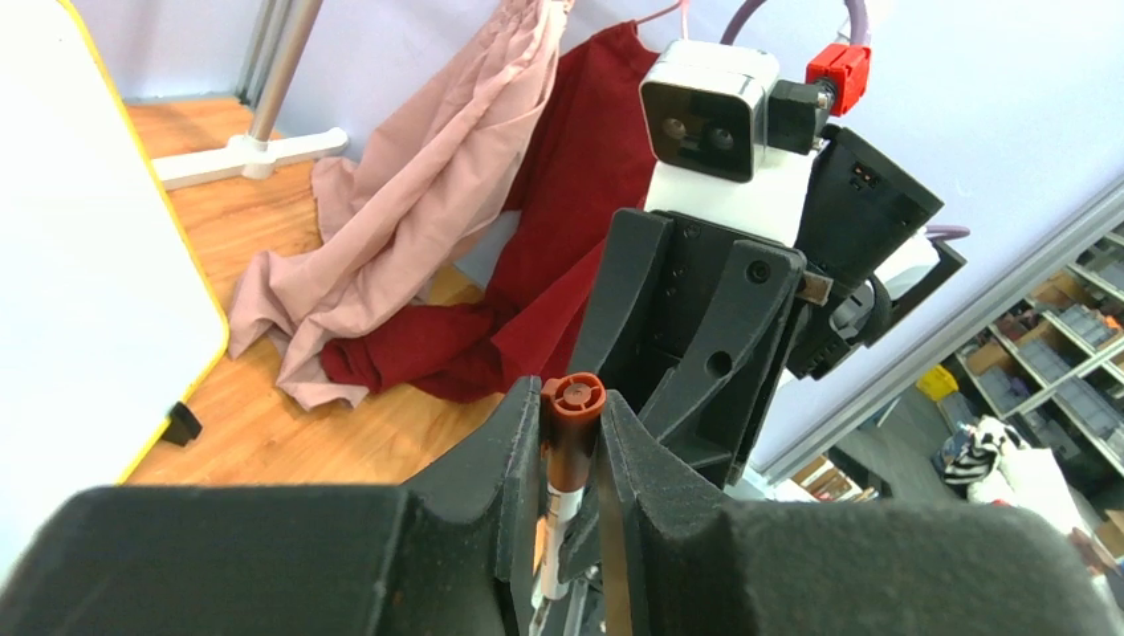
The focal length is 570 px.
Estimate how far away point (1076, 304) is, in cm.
458.5
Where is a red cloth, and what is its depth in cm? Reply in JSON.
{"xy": [457, 350], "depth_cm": 65.0}
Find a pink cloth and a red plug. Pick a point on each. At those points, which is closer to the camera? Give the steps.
Pink cloth: pixel (407, 204), depth ≈ 46.8 cm
Red plug: pixel (841, 65), depth ≈ 18.8 cm
Depths: 18.8 < 46.8
Closer to the camera: red plug
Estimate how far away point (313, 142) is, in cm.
81.6
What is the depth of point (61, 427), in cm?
33.6
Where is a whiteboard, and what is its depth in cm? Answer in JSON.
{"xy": [110, 314], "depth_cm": 37.4}
